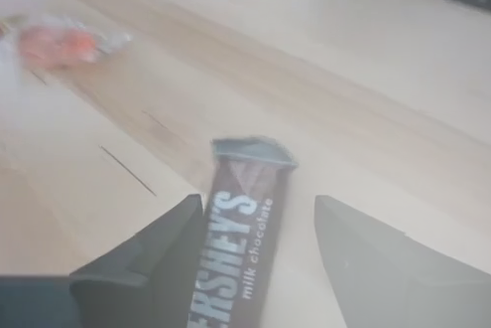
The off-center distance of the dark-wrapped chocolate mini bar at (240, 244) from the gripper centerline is 0.7 centimetres to the left.
